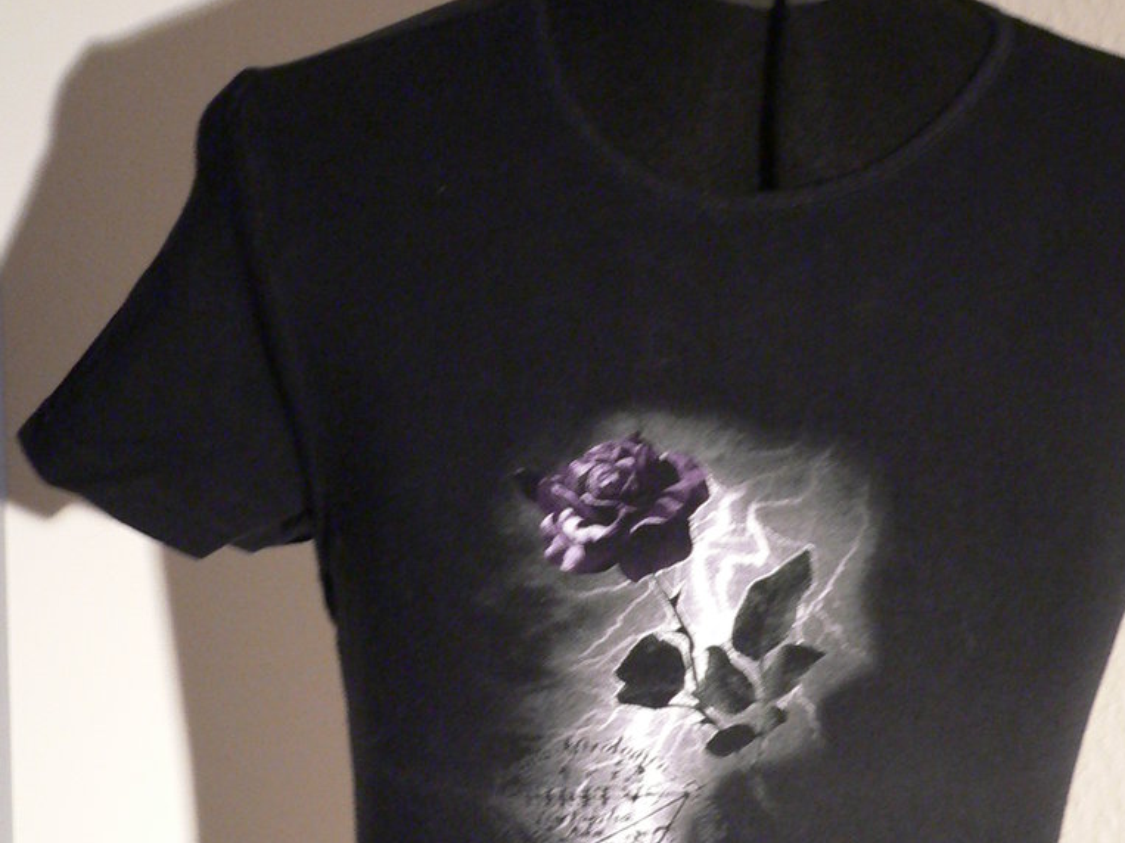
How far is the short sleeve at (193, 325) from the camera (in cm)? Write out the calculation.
Endpoints: (235, 80), (266, 549)
Actual span ≈ 17.8 cm
Span in pixels = √((266 − 235)² + (549 − 80)²) = 470 px
Focal length ≈ 3470 px
Distance from the camera = focal length × actual span / span in pixels = 3470 × 17.8 / 470 = 131.4 cm
